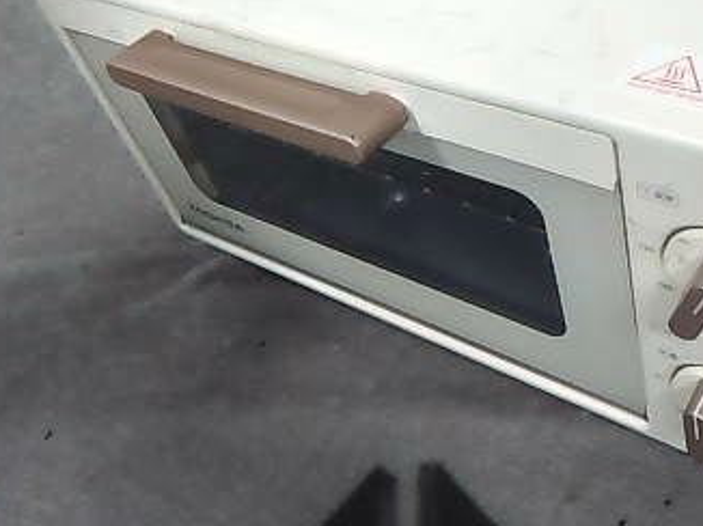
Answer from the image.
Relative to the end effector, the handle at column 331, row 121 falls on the left.
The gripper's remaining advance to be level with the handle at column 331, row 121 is 22.9 centimeters.
